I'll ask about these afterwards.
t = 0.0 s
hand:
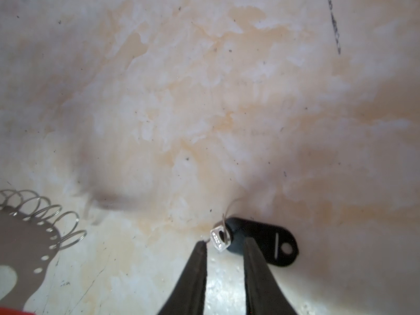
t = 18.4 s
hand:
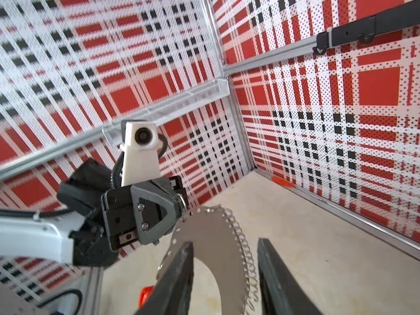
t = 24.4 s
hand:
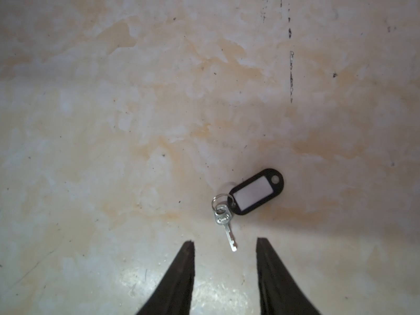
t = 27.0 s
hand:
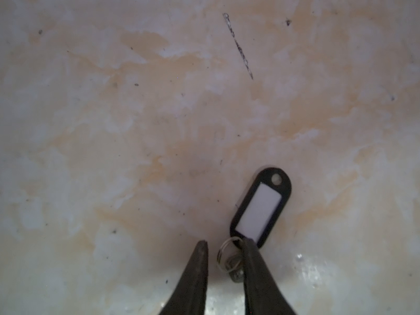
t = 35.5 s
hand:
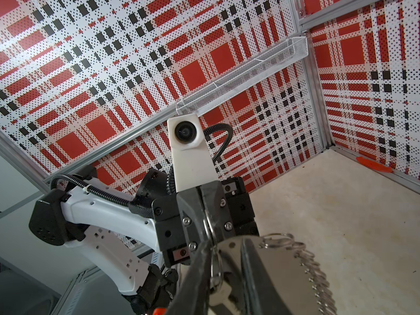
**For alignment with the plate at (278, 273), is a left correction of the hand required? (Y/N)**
N

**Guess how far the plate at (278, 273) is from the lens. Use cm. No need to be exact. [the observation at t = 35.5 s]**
10 cm

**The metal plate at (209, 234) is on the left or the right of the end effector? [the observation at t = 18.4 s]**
left

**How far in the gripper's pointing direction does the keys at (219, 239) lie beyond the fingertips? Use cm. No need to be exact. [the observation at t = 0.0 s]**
2 cm

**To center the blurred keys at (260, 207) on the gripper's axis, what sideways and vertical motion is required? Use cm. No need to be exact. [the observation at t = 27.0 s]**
right 2 cm; up 1 cm

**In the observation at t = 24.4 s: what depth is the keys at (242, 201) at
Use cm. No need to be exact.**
14 cm

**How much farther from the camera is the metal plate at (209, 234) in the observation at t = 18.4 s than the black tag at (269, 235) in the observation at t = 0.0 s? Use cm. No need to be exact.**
5 cm

